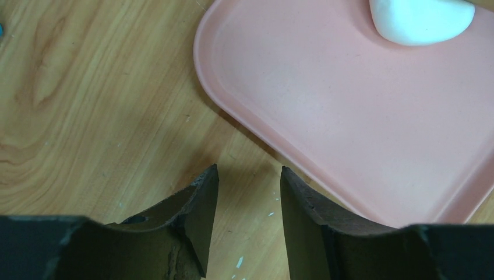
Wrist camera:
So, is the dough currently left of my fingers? nope
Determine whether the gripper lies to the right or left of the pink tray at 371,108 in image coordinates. left
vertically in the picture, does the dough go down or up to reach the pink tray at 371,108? down
